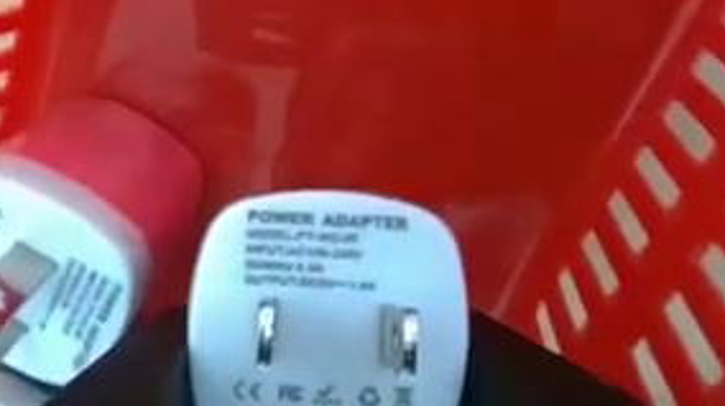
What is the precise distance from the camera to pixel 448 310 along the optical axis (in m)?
0.088

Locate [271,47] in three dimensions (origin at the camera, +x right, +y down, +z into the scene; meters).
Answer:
(-0.014, -0.023, 0.124)

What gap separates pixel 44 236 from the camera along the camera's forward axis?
0.351 ft

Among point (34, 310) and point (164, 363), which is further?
point (34, 310)

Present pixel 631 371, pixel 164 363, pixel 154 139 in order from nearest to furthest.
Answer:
1. pixel 164 363
2. pixel 631 371
3. pixel 154 139

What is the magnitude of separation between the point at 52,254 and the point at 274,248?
0.038m

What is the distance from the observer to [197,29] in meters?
0.124

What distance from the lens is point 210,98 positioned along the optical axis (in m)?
0.129

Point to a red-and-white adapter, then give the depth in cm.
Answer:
[39, 254], 10.8 cm

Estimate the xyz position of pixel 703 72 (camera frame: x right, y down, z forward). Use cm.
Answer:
(4.1, -1.6, 10.9)

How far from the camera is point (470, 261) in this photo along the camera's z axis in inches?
5.33

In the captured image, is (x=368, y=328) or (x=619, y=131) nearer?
(x=368, y=328)

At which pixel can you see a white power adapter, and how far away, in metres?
(325,338), 0.087 metres

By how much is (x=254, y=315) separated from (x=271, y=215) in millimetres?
11

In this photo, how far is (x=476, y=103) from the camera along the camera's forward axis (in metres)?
0.122

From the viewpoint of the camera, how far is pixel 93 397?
0.242 ft

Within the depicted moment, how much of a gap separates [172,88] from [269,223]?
0.163ft

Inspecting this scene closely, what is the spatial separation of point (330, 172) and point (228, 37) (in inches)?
1.04

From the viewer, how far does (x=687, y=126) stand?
0.360ft
